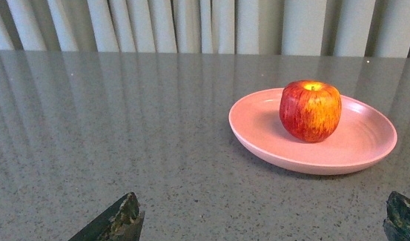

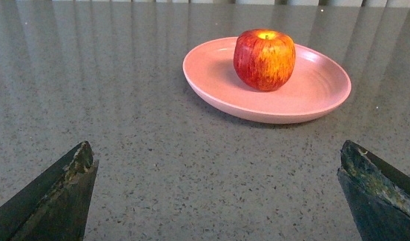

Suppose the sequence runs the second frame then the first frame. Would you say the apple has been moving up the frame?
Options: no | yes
no
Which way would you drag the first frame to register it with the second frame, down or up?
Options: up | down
up
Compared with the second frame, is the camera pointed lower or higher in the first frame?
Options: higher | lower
higher
